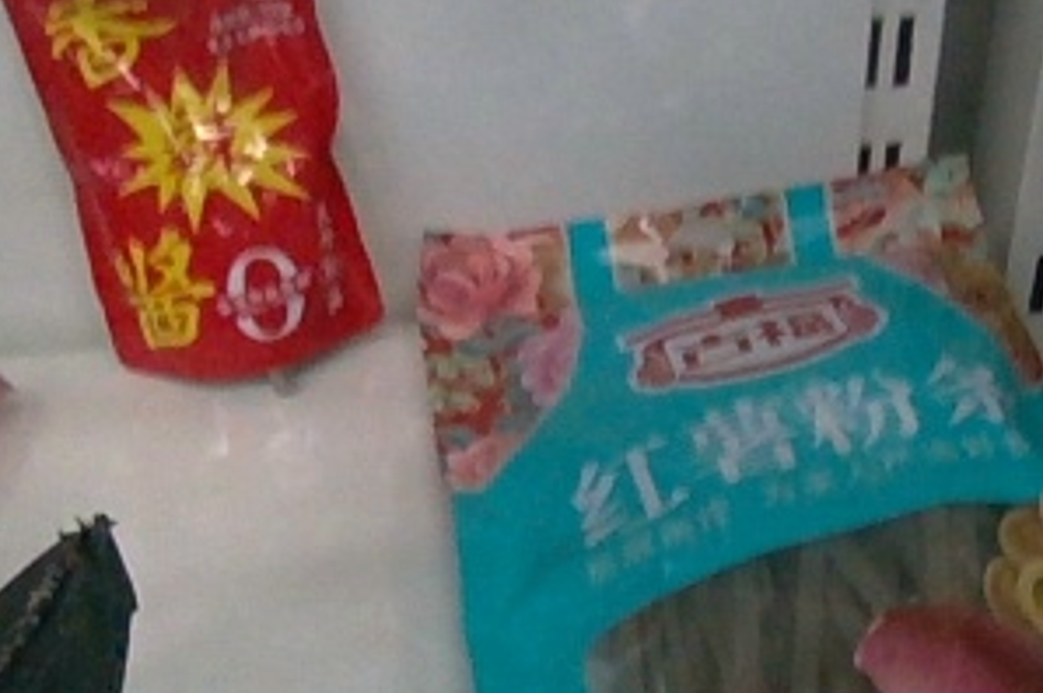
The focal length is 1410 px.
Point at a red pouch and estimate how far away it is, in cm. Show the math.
Position in the image: (190, 148)
Opposite edges: (62, 152), (332, 65)
Size in pixels = √((332 - 62)² + (152 - 65)²) = 284 px
Physical size ≈ 9.0 cm
Depth = focal length · physical size / size in pixels = 1410 · 9.0 / 284 = 44.7 cm
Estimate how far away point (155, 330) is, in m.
0.47
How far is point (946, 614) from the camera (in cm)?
31.2
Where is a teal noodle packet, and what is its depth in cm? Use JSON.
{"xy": [820, 621], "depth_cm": 32.1}
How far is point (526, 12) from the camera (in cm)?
46.2
